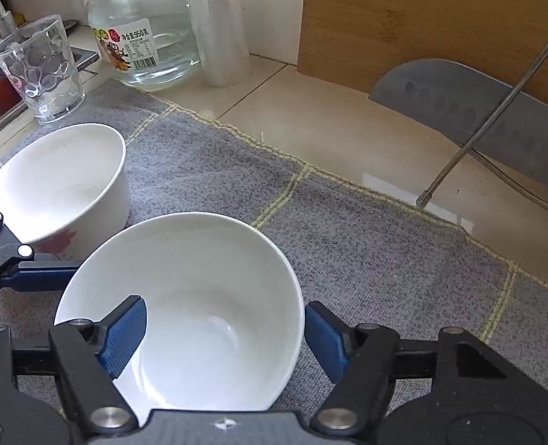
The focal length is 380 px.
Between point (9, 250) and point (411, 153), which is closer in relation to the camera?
point (9, 250)

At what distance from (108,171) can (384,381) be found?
0.746ft

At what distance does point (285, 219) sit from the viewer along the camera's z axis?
0.242 meters

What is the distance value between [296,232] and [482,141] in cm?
12.8

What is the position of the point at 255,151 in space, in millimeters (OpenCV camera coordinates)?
(-13, -52, 278)

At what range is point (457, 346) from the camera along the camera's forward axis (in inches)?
3.30

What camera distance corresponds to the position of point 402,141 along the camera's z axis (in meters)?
0.279

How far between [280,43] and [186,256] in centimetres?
26.8

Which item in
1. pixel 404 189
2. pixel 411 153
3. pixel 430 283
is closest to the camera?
pixel 430 283

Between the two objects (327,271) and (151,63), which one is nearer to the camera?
(327,271)

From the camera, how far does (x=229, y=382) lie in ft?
0.490

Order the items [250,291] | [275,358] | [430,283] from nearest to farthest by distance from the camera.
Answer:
[275,358], [250,291], [430,283]

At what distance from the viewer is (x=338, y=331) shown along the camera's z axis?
0.343 feet

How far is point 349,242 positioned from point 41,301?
19.6cm

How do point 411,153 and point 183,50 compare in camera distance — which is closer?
point 411,153

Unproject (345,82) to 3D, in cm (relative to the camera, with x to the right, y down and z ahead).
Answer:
(4.8, -9.0, 23.5)

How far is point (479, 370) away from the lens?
75 mm

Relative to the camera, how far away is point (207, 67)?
33.9cm

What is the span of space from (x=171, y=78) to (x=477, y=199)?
29.5 cm

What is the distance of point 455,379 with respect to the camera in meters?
0.066

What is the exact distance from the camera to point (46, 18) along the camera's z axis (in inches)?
12.45

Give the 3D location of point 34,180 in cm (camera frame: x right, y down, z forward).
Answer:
(-17.1, -3.0, 23.8)

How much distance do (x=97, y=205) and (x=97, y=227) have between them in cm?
1.7
